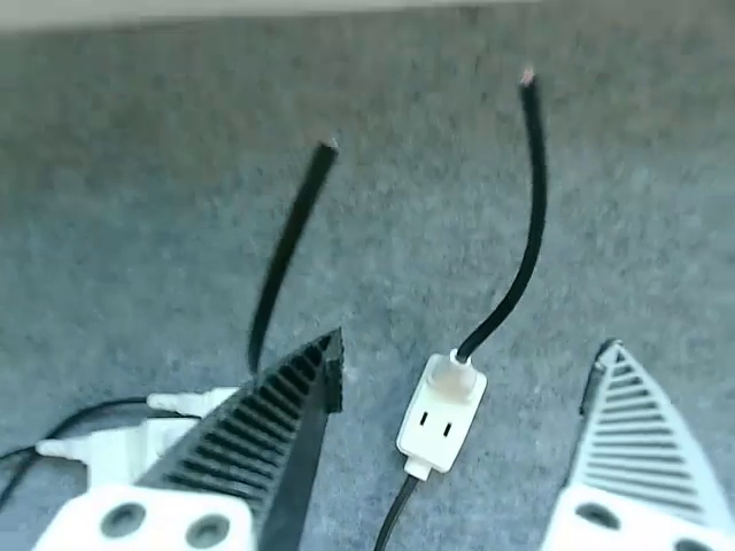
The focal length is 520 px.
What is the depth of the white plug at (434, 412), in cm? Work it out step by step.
True span ≈ 2.9 cm
Endpoints: (410, 403), (469, 427)
Apparent span = sqrt((469 - 410)^2 + (427 - 403)^2) = 64 px
Depth = focal length * true span / apparent span = 520 * 2.9 / 64 = 23.6 cm
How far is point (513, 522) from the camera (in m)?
0.252
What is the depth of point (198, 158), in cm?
31.9
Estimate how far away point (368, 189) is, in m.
0.301
